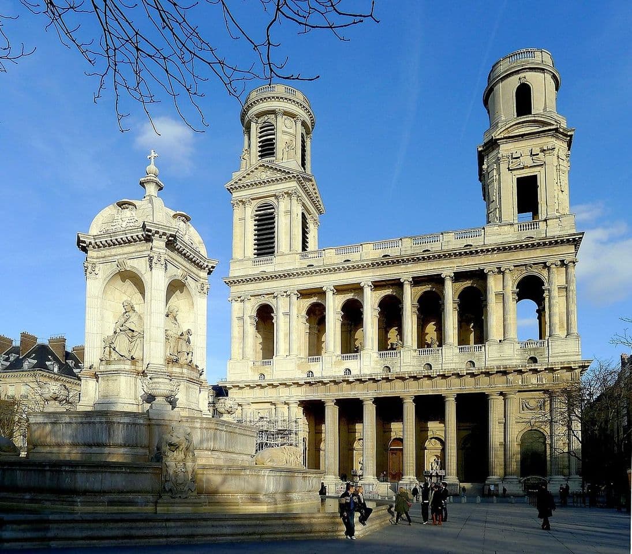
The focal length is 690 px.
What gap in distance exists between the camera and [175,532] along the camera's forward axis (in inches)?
540

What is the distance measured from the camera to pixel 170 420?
677 inches

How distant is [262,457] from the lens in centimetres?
2078

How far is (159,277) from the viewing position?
2011cm

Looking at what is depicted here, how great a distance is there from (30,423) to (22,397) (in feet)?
150

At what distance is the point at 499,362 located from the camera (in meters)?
45.0

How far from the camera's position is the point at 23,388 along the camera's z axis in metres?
68.8

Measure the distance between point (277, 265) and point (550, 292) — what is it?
2017cm

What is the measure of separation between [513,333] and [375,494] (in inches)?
547

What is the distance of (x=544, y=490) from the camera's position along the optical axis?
21734mm

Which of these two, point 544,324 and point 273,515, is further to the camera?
point 544,324

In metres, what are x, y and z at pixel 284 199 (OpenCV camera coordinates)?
(-2.51, -6.09, 54.38)

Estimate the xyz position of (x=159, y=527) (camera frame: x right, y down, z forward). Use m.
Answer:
(-3.11, 4.96, 13.62)

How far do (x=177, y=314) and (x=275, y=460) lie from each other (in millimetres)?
5571

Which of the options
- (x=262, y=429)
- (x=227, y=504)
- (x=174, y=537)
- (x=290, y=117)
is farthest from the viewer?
(x=290, y=117)

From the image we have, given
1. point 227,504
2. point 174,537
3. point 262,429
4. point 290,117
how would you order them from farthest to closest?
point 290,117 > point 262,429 > point 227,504 > point 174,537

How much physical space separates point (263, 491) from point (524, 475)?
30.8 m

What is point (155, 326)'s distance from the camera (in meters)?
19.7

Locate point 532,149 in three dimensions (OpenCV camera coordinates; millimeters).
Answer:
(15393, -9051, 48938)

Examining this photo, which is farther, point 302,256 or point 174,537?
point 302,256

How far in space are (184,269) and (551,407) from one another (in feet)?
94.3

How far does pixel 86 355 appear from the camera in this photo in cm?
2000

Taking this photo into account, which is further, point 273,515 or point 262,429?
point 262,429
